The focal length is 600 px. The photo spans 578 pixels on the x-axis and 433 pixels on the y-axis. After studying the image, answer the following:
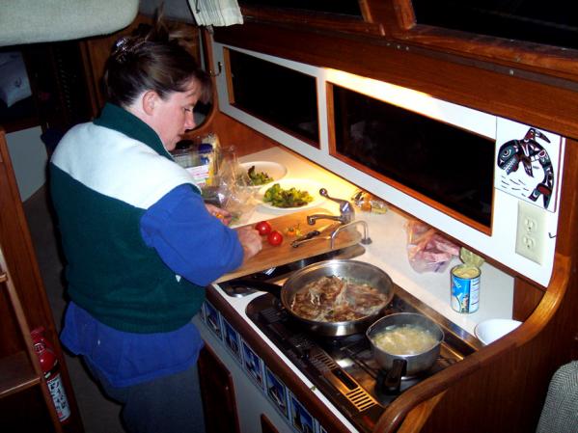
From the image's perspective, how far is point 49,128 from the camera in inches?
172

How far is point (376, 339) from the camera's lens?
1525 millimetres

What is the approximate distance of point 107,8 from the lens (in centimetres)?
151

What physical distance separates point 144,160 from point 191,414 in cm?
88

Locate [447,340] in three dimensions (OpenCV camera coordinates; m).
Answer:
(0.40, 0.32, 1.53)

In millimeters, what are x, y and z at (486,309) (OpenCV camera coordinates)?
(549, 257, 1663)

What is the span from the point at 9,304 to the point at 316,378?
4.45 feet

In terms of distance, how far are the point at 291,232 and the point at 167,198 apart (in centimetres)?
76

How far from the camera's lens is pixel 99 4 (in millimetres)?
1496

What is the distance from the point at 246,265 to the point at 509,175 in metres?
0.94

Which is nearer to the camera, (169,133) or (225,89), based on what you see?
(169,133)

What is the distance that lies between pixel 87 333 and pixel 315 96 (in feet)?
3.27

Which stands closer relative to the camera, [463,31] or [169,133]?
[463,31]

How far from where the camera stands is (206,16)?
6.81 ft

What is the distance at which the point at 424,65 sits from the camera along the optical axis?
50.9 inches

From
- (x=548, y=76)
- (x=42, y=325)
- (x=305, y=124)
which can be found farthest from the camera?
(x=42, y=325)

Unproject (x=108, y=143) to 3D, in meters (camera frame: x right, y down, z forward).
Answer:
(-0.45, -0.18, 1.51)

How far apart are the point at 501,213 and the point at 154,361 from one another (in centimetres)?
104

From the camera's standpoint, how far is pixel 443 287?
1.79m

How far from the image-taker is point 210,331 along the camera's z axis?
2072mm

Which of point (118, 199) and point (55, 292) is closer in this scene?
point (118, 199)

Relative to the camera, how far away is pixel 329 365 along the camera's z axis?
1485 mm

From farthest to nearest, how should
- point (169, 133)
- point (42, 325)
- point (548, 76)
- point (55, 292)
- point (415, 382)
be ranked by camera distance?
point (55, 292) > point (42, 325) > point (169, 133) > point (415, 382) > point (548, 76)
